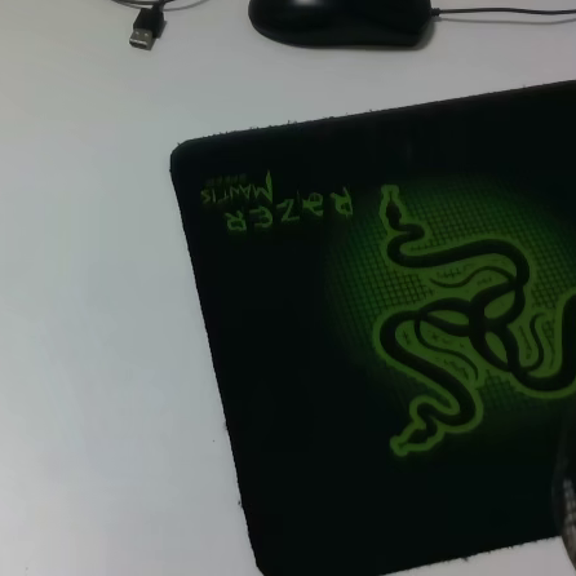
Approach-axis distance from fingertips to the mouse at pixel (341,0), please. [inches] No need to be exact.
Something like 15 in.

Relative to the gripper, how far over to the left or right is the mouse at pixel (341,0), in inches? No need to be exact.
Probably 3 in to the right.

